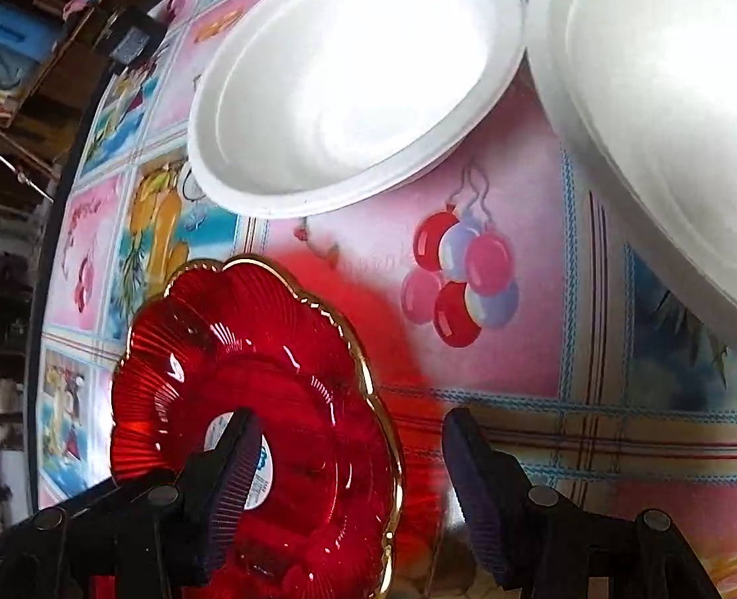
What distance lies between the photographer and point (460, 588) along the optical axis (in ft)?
0.361

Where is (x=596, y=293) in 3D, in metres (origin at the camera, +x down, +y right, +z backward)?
(-0.003, 0.069, -0.111)

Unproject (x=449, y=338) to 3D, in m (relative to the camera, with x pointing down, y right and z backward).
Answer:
(0.013, 0.026, -0.130)

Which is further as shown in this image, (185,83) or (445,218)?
(185,83)

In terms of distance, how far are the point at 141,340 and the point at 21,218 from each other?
3481 millimetres

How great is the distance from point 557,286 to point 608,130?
0.050 metres

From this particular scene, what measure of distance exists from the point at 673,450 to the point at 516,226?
0.087 meters

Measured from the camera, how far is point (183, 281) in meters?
0.159

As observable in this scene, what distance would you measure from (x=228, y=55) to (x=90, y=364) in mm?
229

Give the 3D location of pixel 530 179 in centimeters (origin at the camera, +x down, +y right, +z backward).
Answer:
(-4.1, 5.5, -12.6)

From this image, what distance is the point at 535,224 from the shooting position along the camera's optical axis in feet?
0.405

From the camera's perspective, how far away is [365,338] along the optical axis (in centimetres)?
14.5

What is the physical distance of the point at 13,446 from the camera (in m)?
1.195

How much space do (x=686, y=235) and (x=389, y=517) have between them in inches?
5.28

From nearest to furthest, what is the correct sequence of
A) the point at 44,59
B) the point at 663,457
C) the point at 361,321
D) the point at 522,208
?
the point at 663,457 → the point at 522,208 → the point at 361,321 → the point at 44,59

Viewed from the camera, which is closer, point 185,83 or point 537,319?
point 537,319

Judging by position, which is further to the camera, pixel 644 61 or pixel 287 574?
pixel 287 574

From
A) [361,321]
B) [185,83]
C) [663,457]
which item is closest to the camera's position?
[663,457]

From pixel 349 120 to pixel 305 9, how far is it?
0.187ft

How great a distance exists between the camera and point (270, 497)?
0.151m

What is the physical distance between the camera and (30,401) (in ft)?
1.035

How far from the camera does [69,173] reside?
1.148ft

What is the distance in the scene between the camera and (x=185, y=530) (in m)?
0.068
